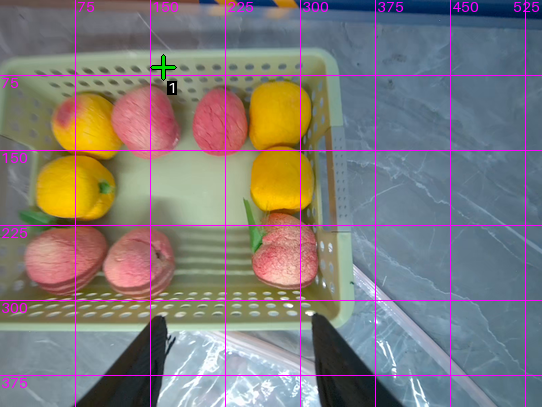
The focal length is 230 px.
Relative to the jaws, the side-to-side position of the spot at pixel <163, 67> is 7.1 cm left.
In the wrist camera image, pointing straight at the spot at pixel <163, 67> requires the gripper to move up.
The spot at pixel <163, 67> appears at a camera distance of 21.2 cm.
